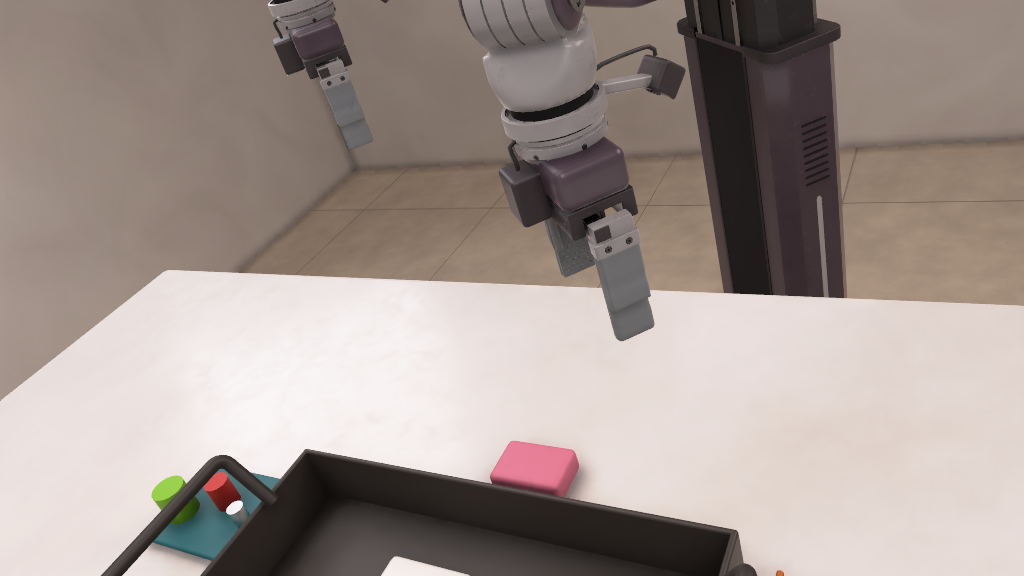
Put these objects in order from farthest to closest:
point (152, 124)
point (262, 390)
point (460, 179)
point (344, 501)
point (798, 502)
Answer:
point (460, 179), point (152, 124), point (262, 390), point (344, 501), point (798, 502)

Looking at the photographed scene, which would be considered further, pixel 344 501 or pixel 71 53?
pixel 71 53

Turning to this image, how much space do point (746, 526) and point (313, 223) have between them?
2.838 metres

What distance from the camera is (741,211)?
1.228 m

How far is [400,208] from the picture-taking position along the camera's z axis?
3128 mm

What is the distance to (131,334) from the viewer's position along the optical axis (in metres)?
1.172

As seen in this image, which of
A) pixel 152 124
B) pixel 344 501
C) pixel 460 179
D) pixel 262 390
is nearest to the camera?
pixel 344 501

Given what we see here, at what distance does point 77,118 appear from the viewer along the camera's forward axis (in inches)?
97.58

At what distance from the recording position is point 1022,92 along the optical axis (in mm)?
2261

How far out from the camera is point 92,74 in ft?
8.252

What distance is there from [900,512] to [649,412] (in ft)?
0.752

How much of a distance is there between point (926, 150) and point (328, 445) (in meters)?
2.239

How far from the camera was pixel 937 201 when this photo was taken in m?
2.196

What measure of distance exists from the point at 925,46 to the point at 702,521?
2.156 metres

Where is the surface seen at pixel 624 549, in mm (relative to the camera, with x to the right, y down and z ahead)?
(86, 199, 604)

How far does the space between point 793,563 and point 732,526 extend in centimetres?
5.4

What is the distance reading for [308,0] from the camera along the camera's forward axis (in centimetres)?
82.6

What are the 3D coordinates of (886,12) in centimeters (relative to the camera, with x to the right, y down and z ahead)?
(107.8, -79.3, 228.8)

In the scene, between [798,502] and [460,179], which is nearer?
[798,502]

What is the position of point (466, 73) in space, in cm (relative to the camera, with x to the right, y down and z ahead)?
(-17.4, -81.9, 303.4)

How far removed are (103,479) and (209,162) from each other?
7.300ft

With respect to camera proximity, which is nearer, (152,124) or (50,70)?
(50,70)

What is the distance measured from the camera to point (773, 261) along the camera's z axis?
47.07 inches
